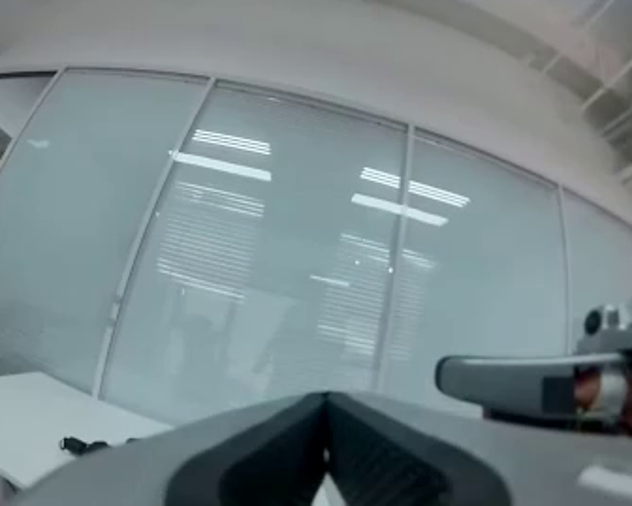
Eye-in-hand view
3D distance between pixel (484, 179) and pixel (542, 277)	0.7 m
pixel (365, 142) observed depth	1.4 m
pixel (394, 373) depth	1.1 m
